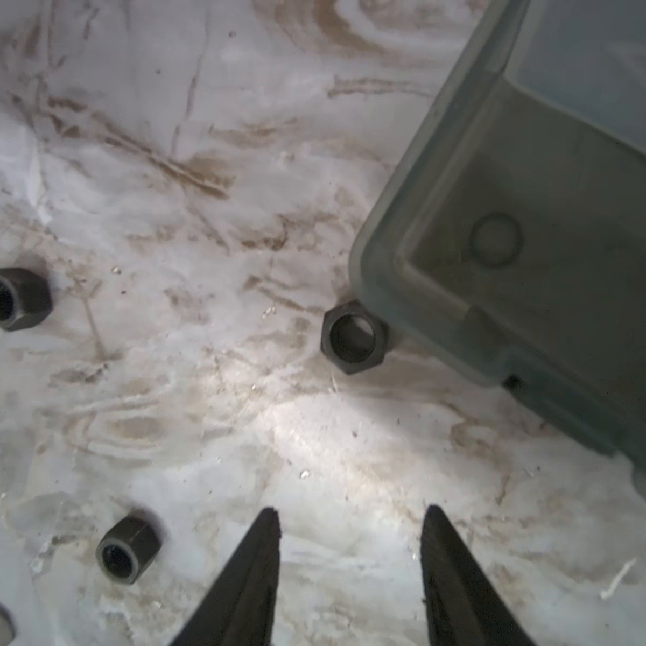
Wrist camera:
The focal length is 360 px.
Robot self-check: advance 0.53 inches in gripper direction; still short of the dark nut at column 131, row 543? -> yes
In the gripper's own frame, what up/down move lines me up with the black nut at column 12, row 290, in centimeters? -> 3.5 centimeters up
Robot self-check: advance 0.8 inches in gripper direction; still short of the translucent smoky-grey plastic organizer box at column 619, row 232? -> yes
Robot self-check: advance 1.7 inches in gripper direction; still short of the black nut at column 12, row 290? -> yes
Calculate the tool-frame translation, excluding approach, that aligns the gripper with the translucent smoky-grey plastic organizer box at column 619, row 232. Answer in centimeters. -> 7.7 centimeters right / 6.2 centimeters up
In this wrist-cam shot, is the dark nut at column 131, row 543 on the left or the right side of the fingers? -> left
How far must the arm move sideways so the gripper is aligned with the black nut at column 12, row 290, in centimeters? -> 12.7 centimeters left
